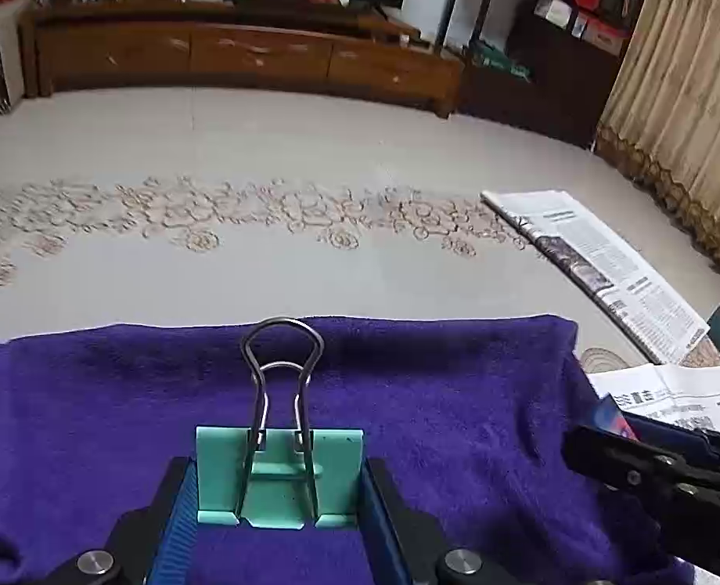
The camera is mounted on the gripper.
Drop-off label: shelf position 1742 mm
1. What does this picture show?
A gripper is holding a binder clip above a purple cloth, with newspapers and wooden furniture in the room beyond.
2. Looking at this photo, is the spot at pixel 516,510 farther from the camera than the spot at pixel 68,142?
No.
3. how much deeper in the frame is the spot at pixel 278,120 than the spot at pixel 412,235
Use a full sentence.
The depth gap between the spot at pixel 412,235 and the farther spot at pixel 278,120 is 122.6 cm.
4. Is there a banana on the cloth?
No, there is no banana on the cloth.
5. Which is nearer to the camera, would you say: the purple towel at pixel 364,400 or the mint-green binder clip at pixel 279,478? Use a full sentence.
Weighing the purple towel at pixel 364,400 against the mint-green binder clip at pixel 279,478 for camera distance, the nearer is the mint-green binder clip.
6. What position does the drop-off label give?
1742 mm
7. which is nearer, the spot at pixel 558,334 or the point at pixel 207,212
Use a full sentence.
Depth-wise, of the spot at pixel 558,334 and the point at pixel 207,212, the nearer is the spot at pixel 558,334.
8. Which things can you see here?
A binder clip, a purple cloth, newspapers, a wooden cabinet with drawers, a curtain and black and blue gripper parts.
